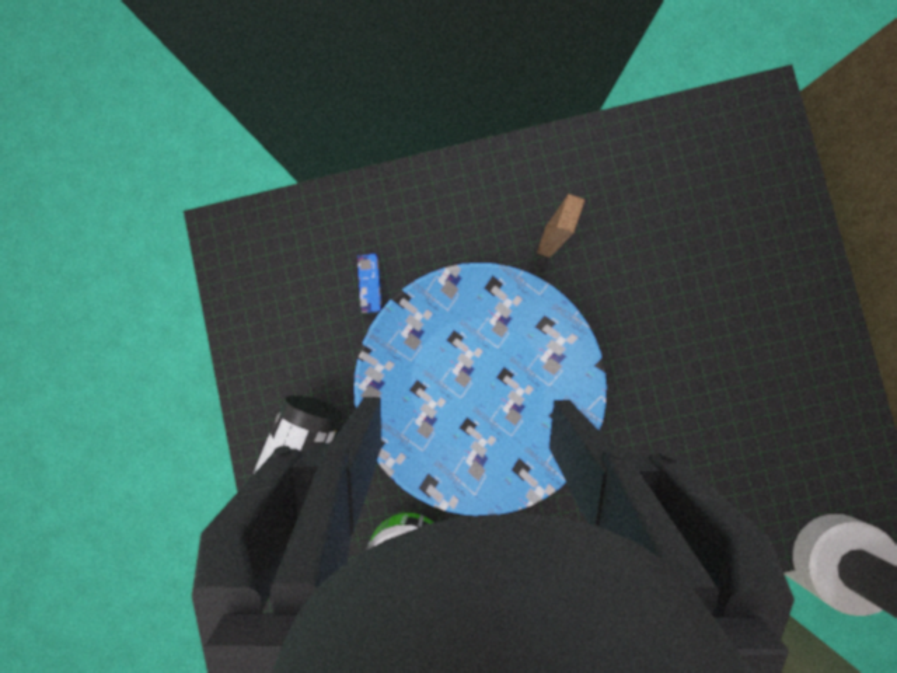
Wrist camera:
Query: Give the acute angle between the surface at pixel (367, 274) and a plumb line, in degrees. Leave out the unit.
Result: 90
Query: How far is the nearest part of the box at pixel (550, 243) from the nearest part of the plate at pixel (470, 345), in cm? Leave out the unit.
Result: 3.4
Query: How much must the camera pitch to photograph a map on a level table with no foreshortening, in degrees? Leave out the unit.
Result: 3
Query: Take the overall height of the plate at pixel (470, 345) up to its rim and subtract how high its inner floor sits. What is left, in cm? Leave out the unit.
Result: 3.1
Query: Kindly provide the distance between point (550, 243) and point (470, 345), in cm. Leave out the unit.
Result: 13.3
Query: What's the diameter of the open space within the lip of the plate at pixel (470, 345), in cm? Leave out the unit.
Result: 24.5
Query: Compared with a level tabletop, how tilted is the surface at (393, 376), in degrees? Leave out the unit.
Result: 29
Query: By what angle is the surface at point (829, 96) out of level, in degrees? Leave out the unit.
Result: 90
